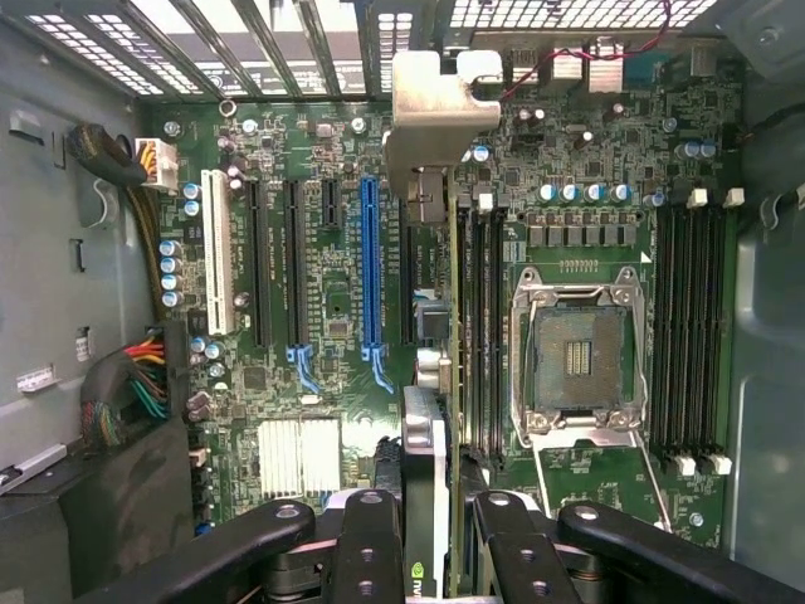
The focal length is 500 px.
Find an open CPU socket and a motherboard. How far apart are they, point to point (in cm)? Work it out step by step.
Open CPU socket: at (581, 359), depth ≈ 28.0 cm
Motherboard: at (327, 316), depth ≈ 27.6 cm
Difference across the image ≈ 14.5 cm
Depth difference = 28.0 - 27.6 = 0.4 cm
Total distance = sqrt(difference across the image^2 + depth difference^2) = sqrt(14.5^2 + 0.4^2) = 14.5 cm
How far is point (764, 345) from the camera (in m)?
0.26
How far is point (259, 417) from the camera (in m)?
0.28
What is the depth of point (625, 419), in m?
0.28
